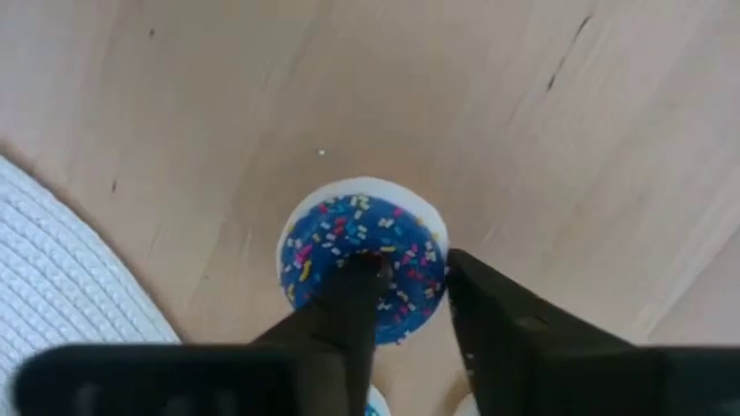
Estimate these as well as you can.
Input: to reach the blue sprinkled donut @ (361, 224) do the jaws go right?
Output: No.
